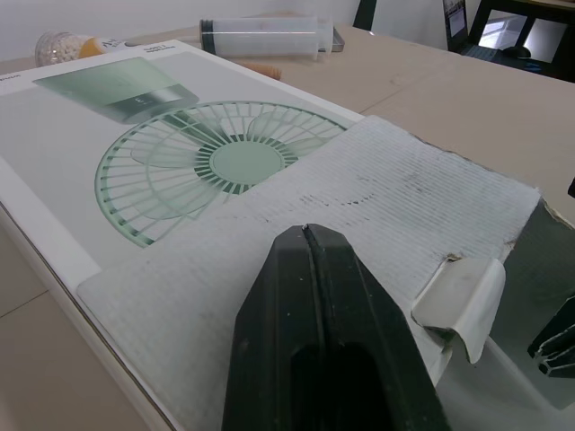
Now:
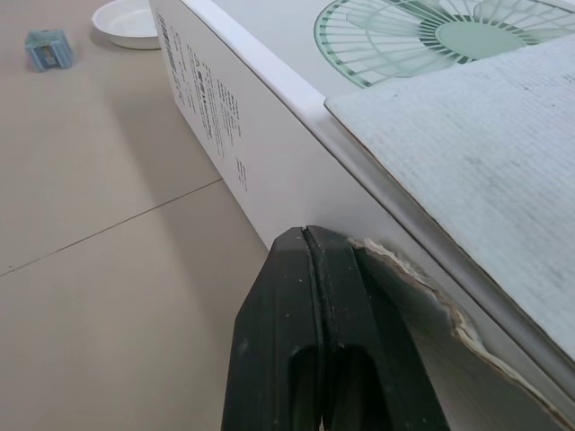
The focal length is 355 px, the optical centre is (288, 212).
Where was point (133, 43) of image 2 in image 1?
out of view
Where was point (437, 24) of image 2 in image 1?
[214, 149]
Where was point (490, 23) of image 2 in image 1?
[259, 140]
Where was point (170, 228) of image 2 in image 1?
out of view
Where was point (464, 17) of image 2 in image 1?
[238, 137]
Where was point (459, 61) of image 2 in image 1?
[225, 189]
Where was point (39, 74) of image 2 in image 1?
out of view
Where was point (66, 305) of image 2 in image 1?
out of view
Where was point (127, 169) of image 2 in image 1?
out of view
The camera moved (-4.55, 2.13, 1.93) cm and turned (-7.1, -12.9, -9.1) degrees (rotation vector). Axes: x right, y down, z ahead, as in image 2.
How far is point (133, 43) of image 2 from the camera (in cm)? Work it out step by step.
In image 1: out of view, so can't triangulate
Estimated depth ≈ 29.4 cm
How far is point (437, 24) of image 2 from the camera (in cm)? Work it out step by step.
In image 1: (214, 149)
Lens distortion: small
Corrected for the turn = (214, 149) rotated by (7.1, 12.9, 9.1) degrees = (308, 99)
Parallax in x = 308 - 437 = -129 px
Pixels from centre = 308 - 288 = 20 px
Depth = (focal length · move right - pixels from centre · move ahead) / parallax = (355 · (-4.55) - 20 · 1.93) / (-129) = (-1615.25 - 38.6) / (-129) = -1653.85 / (-129) = 12.8 cm
